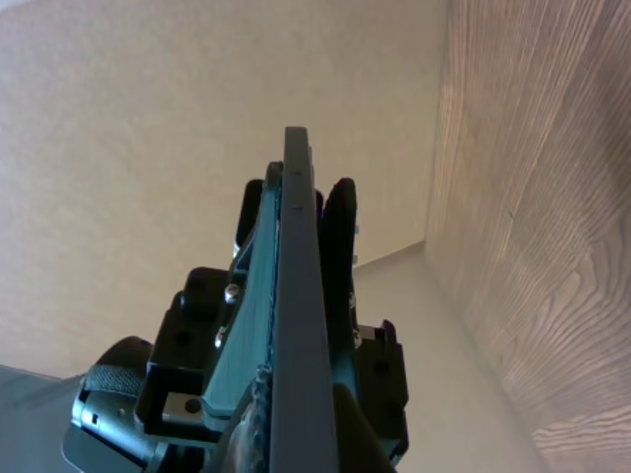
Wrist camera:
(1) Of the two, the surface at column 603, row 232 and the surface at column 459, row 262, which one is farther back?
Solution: the surface at column 459, row 262
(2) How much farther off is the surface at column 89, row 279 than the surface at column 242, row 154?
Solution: approximately 0.101 m
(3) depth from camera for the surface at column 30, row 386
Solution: approximately 0.969 m
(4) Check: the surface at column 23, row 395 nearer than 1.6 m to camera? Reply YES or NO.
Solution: YES
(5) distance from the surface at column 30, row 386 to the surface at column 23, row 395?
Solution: approximately 0.023 m
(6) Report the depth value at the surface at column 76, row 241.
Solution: approximately 0.555 m
